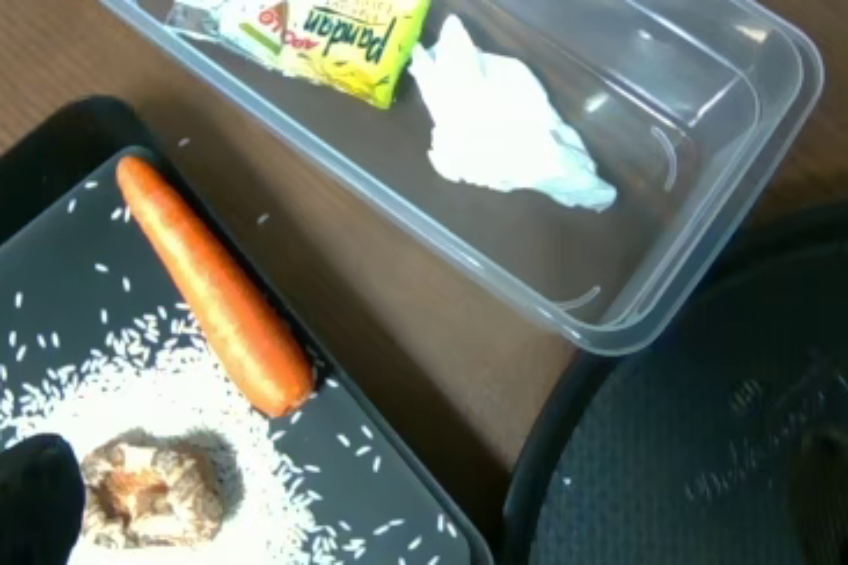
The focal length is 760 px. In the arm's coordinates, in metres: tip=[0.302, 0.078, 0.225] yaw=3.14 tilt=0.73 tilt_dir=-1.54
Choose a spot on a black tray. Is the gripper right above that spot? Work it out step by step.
Black tray: pixel (22, 230)
Spot straight below the gripper: (446, 430)
Gap right in the picture ≈ -0.196 m
Gap up in the picture ≈ 0.087 m
Picture right, in the arm's axes = (cos(yaw), sin(yaw)) = (cos(3.14), sin(3.14)) = (-1.000, 0.002)
Picture up, in the arm's axes = (-sin(yaw), cos(yaw)) = (-0.002, -1.000)
Move = gap right * picture right + gap up * picture up = -0.196 * (-1.000, 0.002) + 0.087 * (-0.002, -1.000) = (0.196, -0.087) m
Goal = tip + move = (0.302, 0.078) + (0.196, -0.087) = (0.498, -0.009) m
Length of the move = sqrt(0.196^2 + (-0.087)^2) = 0.214 m
Lined up (within 0.02 m)? 0.214 >= 0.02, so no
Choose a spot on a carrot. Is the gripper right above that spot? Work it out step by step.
Carrot: pixel (249, 334)
Spot straight below the gripper: (446, 430)
Gap right in the picture ≈ -0.080 m
Gap up in the picture ≈ 0.037 m
Picture right, in the arm's axes = (cos(yaw), sin(yaw)) = (cos(3.14), sin(3.14)) = (-1.000, 0.002)
Picture up, in the arm's axes = (-sin(yaw), cos(yaw)) = (-0.002, -1.000)
Move = gap right * picture right + gap up * picture up = -0.080 * (-1.000, 0.002) + 0.037 * (-0.002, -1.000) = (0.080, -0.037) m
Goal = tip + move = (0.302, 0.078) + (0.080, -0.037) = (0.382, 0.041) m
Length of the move = sqrt(0.080^2 + (-0.037)^2) = 0.088 m
Lined up (within 0.02 m)? 0.088 >= 0.02, so no
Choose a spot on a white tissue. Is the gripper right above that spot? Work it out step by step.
White tissue: pixel (506, 147)
Spot straight below the gripper: (446, 430)
Gap right in the picture ≈ 0.025 m
Gap up in the picture ≈ 0.113 m
Picture right, in the arm's axes = (cos(yaw), sin(yaw)) = (cos(3.14), sin(3.14)) = (-1.000, 0.002)
Picture up, in the arm's axes = (-sin(yaw), cos(yaw)) = (-0.002, -1.000)
Move = gap right * picture right + gap up * picture up = 0.025 * (-1.000, 0.002) + 0.113 * (-0.002, -1.000) = (-0.025, -0.113) m
Goal = tip + move = (0.302, 0.078) + (-0.025, -0.113) = (0.277, -0.035) m
Length of the move = sqrt((-0.025)^2 + (-0.113)^2) = 0.116 m
Lined up (within 0.02 m)? 0.116 >= 0.02, so no
